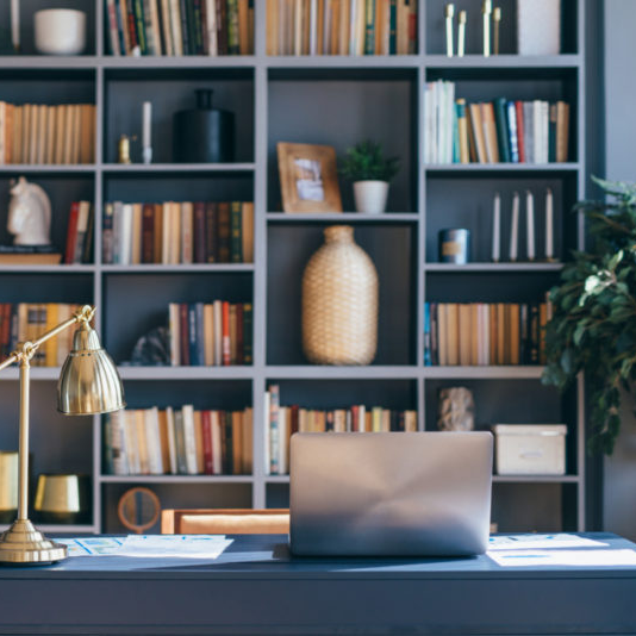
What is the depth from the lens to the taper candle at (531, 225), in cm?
356.1
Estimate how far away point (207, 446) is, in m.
3.516
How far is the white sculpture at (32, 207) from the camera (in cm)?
360.4
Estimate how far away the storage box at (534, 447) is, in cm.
342.0
